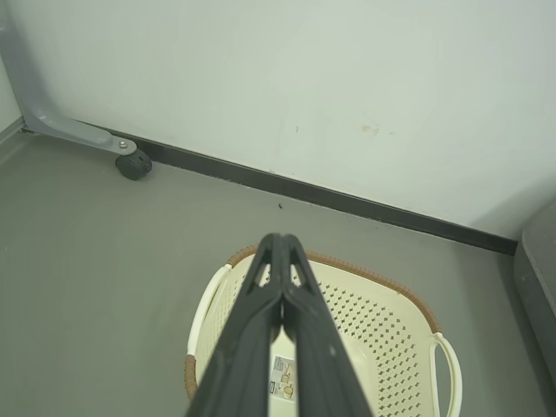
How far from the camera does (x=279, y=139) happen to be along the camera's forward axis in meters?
0.646

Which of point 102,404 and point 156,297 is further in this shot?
point 156,297

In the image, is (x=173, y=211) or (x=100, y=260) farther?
(x=173, y=211)

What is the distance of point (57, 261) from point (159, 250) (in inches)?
6.10

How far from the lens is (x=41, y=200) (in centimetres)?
57.4

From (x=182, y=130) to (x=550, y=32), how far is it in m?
0.613

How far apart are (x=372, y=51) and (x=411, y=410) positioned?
0.513m

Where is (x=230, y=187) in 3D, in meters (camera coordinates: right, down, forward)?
(-0.100, -0.045, 0.712)

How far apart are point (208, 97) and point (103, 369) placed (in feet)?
1.528

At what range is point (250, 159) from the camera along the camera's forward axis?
68.6 cm

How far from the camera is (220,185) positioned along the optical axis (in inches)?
27.95

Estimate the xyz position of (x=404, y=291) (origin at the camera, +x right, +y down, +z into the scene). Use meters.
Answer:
(0.176, 0.115, 0.448)

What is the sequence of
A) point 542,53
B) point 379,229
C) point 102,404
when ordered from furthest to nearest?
1. point 379,229
2. point 542,53
3. point 102,404

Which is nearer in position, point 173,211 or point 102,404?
point 102,404

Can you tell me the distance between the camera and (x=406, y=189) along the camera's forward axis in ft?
2.265

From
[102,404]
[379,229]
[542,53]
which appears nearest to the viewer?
[102,404]

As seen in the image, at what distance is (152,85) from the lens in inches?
23.62

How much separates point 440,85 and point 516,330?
1.657 ft

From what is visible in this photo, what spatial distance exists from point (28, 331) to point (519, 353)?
832 mm

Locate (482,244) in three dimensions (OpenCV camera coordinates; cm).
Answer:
(48.2, 8.4, 76.1)

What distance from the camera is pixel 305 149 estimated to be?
2.146 ft

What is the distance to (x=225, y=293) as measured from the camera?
0.425 metres

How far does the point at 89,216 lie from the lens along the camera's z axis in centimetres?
57.7
